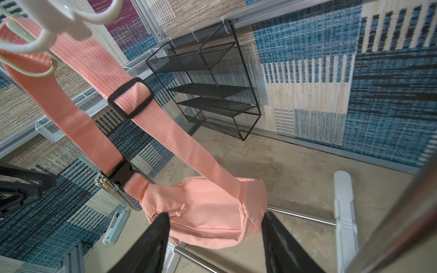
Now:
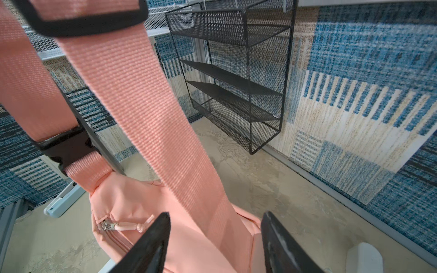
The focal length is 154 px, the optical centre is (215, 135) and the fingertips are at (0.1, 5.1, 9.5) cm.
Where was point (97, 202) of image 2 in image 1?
[146, 204]
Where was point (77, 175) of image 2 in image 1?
[130, 189]
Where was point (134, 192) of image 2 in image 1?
[167, 193]
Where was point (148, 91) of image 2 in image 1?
[163, 124]
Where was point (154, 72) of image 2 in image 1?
[162, 114]
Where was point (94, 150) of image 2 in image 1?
[135, 172]
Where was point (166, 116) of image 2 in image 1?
[173, 133]
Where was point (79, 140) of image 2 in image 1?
[126, 167]
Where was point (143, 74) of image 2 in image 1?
[159, 117]
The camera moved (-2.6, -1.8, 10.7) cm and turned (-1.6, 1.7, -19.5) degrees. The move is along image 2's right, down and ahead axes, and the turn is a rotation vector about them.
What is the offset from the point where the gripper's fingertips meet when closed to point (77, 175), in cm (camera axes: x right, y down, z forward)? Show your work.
Match in image 1: (130, 189)
Lens distortion: small
Corrected for the turn = (130, 189) rotated by (1.6, -1.7, 19.5) degrees = (112, 153)
Parallax in x = 112 - 77 = 35 px
Pixels from centre = 112 - 215 = -103 px
Depth = (focal length × move right - pixels from centre × move ahead) / parallax = (154 × (-2.6) - (-103) × 10.7) / 35 = (-400.4 - (-1102.1)) / 35 = 701.7 / 35 = 20.0 cm
Right of the camera ≈ -18.0 cm
Down from the camera ≈ 4.9 cm
Offset = (right, down, depth) - fingertips = (-18.0, 4.9, 20.0) - (0.1, 5.1, 9.5) = (-18.1, -0.2, 10.5) cm
Is that point where the fingertips would close? no
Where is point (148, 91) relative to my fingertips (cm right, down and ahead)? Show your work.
Match in image 1: (163, 124)
Lens distortion: small
Corrected for the turn = (163, 124) rotated by (1.6, -1.7, 19.5) degrees = (165, 102)
Parallax in x = 165 - 148 = 17 px
Pixels from centre = 165 - 215 = -50 px
Depth = (focal length × move right - pixels from centre × move ahead) / parallax = (154 × (-2.6) - (-50) × 10.7) / 17 = (-400.4 - (-535)) / 17 = 134.6 / 17 = 7.9 cm
Right of the camera ≈ -3.5 cm
Down from the camera ≈ -2.1 cm
Offset = (right, down, depth) - fingertips = (-3.5, -2.1, 7.9) - (0.1, 5.1, 9.5) = (-3.6, -7.2, -1.6) cm
Is that point where the fingertips would close? no
